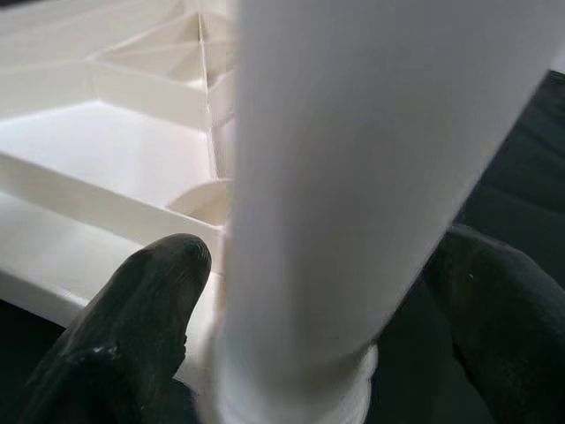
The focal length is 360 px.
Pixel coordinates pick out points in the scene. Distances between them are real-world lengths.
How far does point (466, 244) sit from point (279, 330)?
4.4cm

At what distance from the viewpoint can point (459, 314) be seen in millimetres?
73

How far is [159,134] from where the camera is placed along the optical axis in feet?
0.805

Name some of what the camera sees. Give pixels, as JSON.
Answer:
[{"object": "smooth white cylindrical leg", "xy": [353, 177]}]

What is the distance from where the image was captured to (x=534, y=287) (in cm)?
6.4

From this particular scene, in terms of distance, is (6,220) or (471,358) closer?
(471,358)

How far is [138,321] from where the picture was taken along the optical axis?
0.062 m

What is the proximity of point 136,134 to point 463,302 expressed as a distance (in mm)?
228

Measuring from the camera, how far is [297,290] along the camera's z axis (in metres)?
0.064

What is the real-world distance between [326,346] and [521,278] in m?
0.040

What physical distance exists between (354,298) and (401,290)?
13 millimetres

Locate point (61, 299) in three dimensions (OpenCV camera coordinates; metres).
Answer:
(-0.075, 0.032, 0.121)

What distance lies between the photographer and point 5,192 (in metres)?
0.178

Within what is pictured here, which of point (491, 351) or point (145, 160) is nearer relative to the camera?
point (491, 351)

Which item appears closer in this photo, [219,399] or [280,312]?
[280,312]

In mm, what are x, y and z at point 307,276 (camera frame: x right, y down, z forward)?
(5, 12, 62)

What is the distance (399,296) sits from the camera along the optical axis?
7.5 centimetres

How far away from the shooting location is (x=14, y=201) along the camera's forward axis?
17.6 cm
